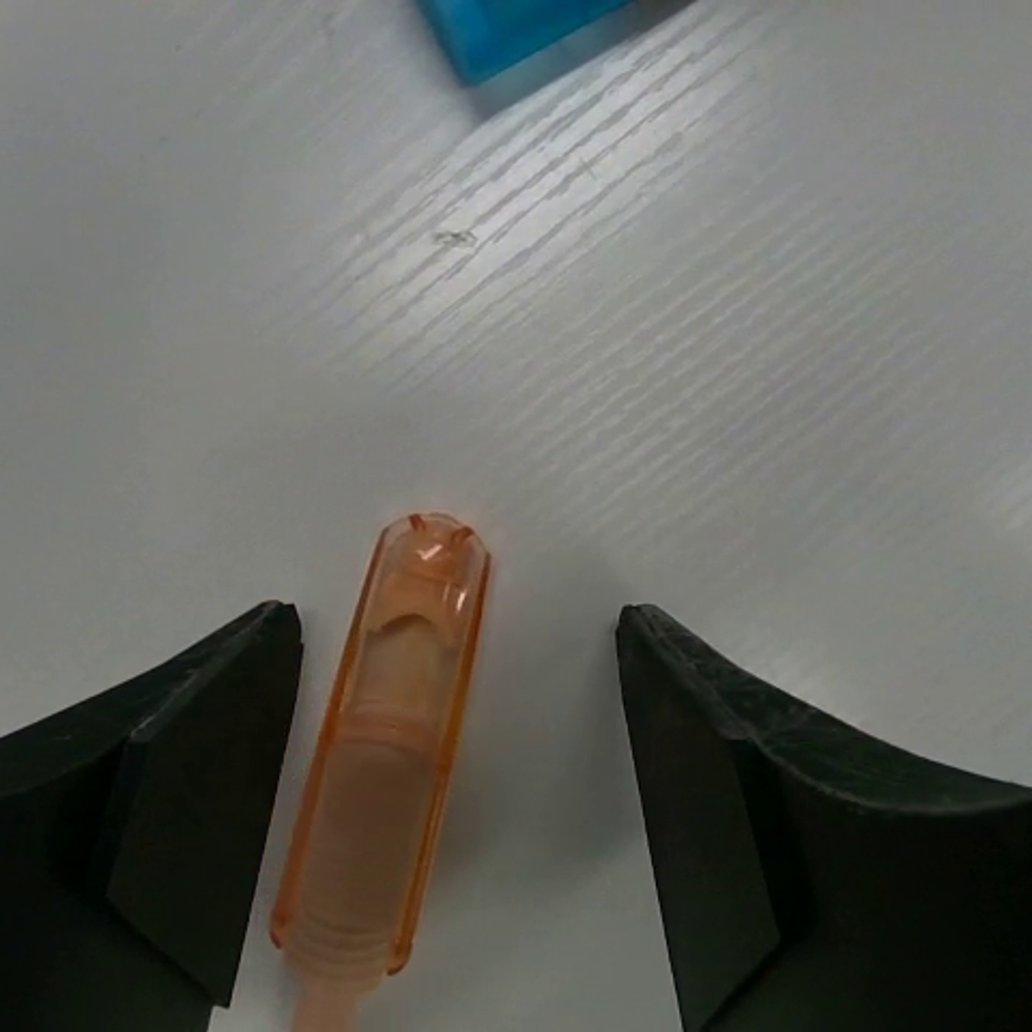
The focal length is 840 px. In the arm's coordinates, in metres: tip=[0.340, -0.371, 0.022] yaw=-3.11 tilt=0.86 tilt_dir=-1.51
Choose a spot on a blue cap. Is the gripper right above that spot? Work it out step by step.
Blue cap: pixel (484, 33)
Going straight down, the gripper lands at: (455, 620)
Error right in the picture ≈ 0.006 m
Error up in the picture ≈ 0.095 m
Picture right, in the arm's axes = (cos(yaw), sin(yaw)) = (cos(-3.11), sin(-3.11)) = (-1.000, -0.032)
Picture up, in the arm's axes = (-sin(yaw), cos(yaw)) = (0.032, -1.000)
Move = error right × picture right + error up × picture up = 0.006 × (-1.000, -0.032) + 0.095 × (0.032, -1.000) = (-0.003, -0.095) m
New position = tip + move = (0.340, -0.371) + (-0.003, -0.095) = (0.337, -0.466) m
Distance to move = √((-0.003)² + (-0.095)²) = 0.095 m
Lined up (within 0.02 m)? 0.095 ≥ 0.02, so no
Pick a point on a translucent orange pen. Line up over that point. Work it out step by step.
Translucent orange pen: pixel (364, 839)
Going straight down, the gripper lands at: (455, 620)
Error right in the picture ≈ -0.017 m
Error up in the picture ≈ -0.040 m
Picture right, in the arm's axes = (cos(yaw), sin(yaw)) = (cos(-3.11), sin(-3.11)) = (-1.000, -0.032)
Picture up, in the arm's axes = (-sin(yaw), cos(yaw)) = (0.032, -1.000)
Move = error right × picture right + error up × picture up = -0.017 × (-1.000, -0.032) + (-0.040) × (0.032, -1.000) = (0.016, 0.041) m
New position = tip + move = (0.340, -0.371) + (0.016, 0.041) = (0.356, -0.330) m
Distance to move = √(0.016² + 0.041²) = 0.044 m
Already lined up (within 0.02 m)? 0.044 ≥ 0.02, so no
